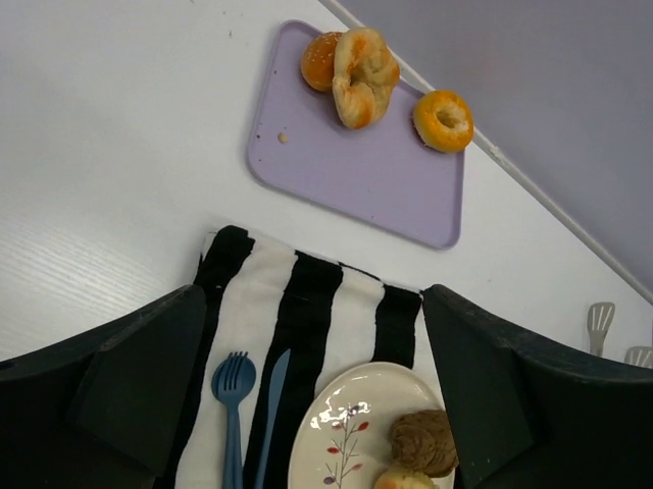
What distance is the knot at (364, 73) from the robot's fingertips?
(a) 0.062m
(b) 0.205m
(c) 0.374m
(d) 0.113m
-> c
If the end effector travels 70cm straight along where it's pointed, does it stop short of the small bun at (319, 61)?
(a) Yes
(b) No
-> b
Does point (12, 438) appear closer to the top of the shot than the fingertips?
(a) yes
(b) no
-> b
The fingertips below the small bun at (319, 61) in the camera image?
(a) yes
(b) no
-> a
